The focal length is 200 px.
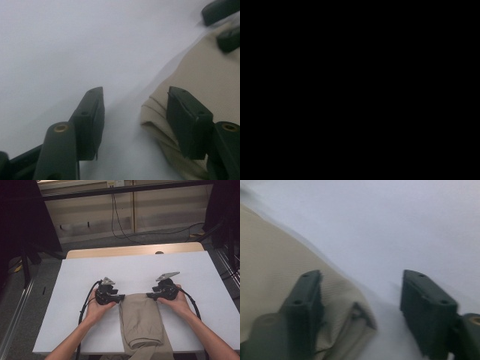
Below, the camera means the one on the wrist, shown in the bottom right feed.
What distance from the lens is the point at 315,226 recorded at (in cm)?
14.3

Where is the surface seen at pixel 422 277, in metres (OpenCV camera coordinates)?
(0.026, 0.003, 0.087)

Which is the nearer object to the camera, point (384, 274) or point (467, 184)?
point (384, 274)

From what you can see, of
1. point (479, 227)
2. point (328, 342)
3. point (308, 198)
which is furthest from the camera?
point (308, 198)

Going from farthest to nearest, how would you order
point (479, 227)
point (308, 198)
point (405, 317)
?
point (308, 198)
point (479, 227)
point (405, 317)

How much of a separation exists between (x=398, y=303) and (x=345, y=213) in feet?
0.251

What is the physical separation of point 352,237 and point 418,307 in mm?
72

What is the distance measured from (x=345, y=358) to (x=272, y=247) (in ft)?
0.252

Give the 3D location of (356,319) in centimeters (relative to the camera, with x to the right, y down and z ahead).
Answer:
(-0.2, 2.1, 8.6)

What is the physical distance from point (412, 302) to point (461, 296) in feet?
0.134

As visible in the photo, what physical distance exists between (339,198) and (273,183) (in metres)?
0.067

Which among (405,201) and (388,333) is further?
(405,201)

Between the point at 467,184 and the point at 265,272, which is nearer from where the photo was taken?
the point at 265,272

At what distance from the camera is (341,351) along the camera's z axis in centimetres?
8.0

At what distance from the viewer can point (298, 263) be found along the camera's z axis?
106mm

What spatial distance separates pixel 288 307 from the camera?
0.214 ft

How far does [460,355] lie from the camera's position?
0.066 meters

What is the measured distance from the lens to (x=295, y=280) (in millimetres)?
99

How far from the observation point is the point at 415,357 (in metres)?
0.095

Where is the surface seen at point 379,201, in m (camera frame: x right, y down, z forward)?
(0.014, -0.050, 0.148)

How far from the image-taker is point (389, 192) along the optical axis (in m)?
0.152

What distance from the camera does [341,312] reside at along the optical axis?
8.2cm

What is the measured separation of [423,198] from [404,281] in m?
0.084
